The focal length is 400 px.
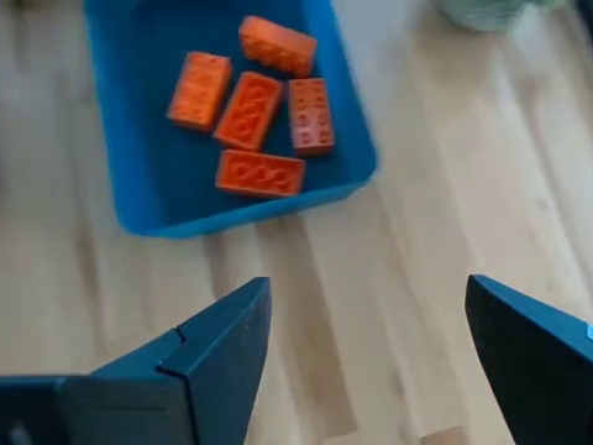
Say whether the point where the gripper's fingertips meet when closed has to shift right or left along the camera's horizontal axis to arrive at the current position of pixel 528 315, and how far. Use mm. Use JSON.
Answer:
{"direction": "right", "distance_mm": 25}

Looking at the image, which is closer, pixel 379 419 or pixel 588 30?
pixel 379 419

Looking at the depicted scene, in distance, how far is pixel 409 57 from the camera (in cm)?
38.1

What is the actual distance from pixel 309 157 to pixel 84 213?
0.198 meters

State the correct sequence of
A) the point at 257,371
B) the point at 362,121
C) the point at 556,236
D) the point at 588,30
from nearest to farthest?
the point at 257,371, the point at 362,121, the point at 556,236, the point at 588,30

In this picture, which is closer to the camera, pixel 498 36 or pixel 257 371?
pixel 257 371

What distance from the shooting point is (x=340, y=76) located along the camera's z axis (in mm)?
334

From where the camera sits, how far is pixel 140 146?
1.160 ft

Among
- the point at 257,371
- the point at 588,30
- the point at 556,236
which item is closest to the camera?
the point at 257,371

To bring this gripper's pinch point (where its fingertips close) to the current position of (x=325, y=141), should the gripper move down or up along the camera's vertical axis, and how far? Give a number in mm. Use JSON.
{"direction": "up", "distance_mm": 87}

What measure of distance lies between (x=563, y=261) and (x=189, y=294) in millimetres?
327

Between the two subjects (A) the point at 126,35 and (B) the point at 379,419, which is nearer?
(B) the point at 379,419

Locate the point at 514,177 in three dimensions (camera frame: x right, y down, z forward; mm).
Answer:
(202, -42, 352)

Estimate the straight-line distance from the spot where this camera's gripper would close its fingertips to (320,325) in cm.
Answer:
23.3

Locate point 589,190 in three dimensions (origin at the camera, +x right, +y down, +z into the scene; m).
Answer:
(0.273, -0.029, 0.347)

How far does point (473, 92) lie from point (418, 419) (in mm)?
300

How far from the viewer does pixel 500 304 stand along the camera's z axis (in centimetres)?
8.3

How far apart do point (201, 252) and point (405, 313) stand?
0.179 meters

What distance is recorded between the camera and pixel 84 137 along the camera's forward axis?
372 millimetres

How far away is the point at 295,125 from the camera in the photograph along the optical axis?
13.60 inches

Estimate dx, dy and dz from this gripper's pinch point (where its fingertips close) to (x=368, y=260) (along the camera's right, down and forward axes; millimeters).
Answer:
(42, 14, 233)

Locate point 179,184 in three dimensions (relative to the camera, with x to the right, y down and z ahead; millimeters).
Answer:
(-100, -33, 359)

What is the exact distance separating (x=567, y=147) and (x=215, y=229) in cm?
33.3

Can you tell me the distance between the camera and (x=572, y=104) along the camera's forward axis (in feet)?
1.196

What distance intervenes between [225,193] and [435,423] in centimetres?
25.9

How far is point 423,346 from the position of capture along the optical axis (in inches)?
12.77

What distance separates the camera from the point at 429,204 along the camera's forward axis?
0.349 metres
